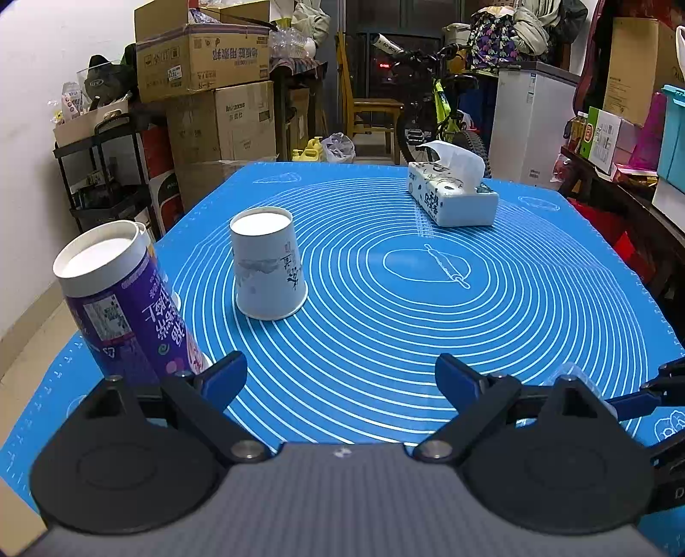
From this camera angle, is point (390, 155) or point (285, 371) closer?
point (285, 371)

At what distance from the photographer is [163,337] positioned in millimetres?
154

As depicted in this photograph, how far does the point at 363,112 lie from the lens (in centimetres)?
195.0

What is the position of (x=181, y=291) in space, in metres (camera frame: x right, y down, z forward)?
(-0.164, 0.013, 0.293)

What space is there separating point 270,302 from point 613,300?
38.7cm

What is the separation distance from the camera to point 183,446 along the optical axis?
0.179 ft

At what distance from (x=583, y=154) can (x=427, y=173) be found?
985 millimetres

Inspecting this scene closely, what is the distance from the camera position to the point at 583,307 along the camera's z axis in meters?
0.275

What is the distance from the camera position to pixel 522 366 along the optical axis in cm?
22.2

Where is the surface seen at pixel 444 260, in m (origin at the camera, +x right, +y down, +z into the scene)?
(0.112, -0.021, 0.343)

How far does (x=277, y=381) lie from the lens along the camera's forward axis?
216 mm

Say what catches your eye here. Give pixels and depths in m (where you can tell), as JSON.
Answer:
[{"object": "purple cup", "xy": [124, 309], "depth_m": 0.130}, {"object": "tissue box", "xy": [452, 195], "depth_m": 0.376}, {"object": "clear cup", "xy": [576, 373]}, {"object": "white paper cup", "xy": [268, 268], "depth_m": 0.242}]

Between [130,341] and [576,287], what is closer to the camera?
[130,341]

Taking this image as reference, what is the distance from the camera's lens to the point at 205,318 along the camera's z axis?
26.5cm

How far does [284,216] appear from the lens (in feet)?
0.824

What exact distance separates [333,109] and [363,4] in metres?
1.444

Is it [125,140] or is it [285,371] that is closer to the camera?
[285,371]

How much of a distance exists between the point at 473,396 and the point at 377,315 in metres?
0.173
